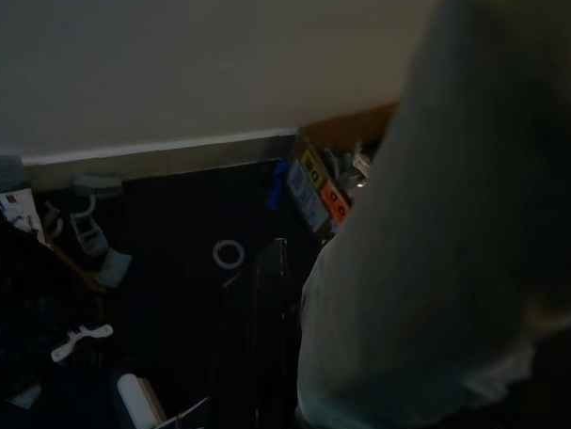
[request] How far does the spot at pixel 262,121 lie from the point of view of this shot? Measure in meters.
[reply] ~0.735 meters
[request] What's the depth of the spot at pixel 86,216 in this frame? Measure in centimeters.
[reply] ~67.0 centimeters
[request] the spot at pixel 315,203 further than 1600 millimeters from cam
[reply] no
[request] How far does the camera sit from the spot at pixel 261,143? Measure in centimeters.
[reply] ~77.9 centimeters
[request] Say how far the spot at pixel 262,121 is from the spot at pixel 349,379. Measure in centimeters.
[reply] ~70.3 centimeters
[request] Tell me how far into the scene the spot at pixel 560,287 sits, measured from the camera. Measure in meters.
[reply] ~0.043 meters
